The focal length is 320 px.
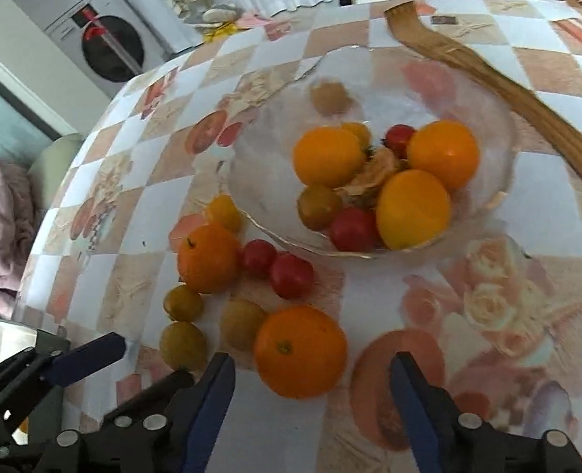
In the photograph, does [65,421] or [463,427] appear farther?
[65,421]

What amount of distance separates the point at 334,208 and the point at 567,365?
13.0 cm

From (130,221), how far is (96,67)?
6.021 ft

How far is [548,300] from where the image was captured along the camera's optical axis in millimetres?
105

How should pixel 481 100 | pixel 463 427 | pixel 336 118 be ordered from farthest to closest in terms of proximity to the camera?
pixel 336 118 → pixel 481 100 → pixel 463 427

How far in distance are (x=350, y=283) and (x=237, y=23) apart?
2158mm

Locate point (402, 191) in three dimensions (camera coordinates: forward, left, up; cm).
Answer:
(12.2, -4.4, 1.9)

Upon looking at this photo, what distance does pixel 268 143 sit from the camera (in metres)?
0.163

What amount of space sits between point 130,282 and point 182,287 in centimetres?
7.3

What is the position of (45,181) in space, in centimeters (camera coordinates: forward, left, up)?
(65.5, 65.0, 17.2)

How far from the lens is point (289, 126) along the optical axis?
0.169 m

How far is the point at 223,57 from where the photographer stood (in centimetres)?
33.8

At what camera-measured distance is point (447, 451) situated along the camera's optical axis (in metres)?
0.056

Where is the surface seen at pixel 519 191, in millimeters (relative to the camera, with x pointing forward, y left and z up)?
(133, -117, 28)

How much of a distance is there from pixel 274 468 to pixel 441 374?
0.285 feet

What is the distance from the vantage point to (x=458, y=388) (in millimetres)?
106

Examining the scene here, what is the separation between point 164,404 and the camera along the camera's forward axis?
0.123 m

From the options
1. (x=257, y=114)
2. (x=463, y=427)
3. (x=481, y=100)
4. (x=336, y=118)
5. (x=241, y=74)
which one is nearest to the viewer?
(x=463, y=427)

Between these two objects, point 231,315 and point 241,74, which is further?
point 241,74

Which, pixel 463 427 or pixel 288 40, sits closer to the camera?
pixel 463 427

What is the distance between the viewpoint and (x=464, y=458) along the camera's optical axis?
0.174 ft

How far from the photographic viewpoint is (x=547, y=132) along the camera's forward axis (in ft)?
0.448

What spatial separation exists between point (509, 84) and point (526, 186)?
8.4 centimetres
